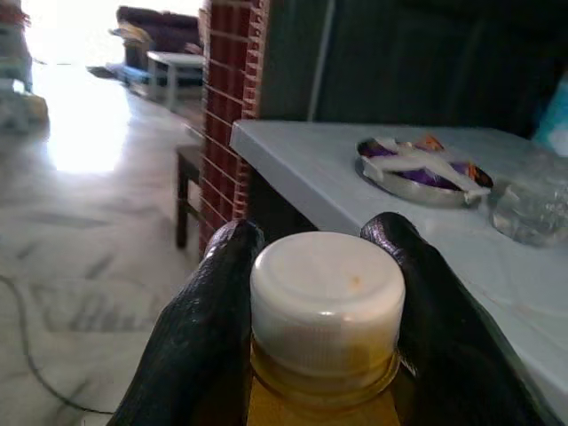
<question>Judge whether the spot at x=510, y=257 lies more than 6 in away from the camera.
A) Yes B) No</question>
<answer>A) Yes</answer>
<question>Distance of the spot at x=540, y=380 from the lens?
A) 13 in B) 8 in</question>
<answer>B) 8 in</answer>
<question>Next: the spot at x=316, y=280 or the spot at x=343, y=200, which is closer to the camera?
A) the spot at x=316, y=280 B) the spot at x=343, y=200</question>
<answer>A) the spot at x=316, y=280</answer>
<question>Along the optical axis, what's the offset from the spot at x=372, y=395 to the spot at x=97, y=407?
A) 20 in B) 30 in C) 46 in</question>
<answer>B) 30 in</answer>
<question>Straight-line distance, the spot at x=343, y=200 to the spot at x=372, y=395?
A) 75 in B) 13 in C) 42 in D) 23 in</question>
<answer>B) 13 in</answer>
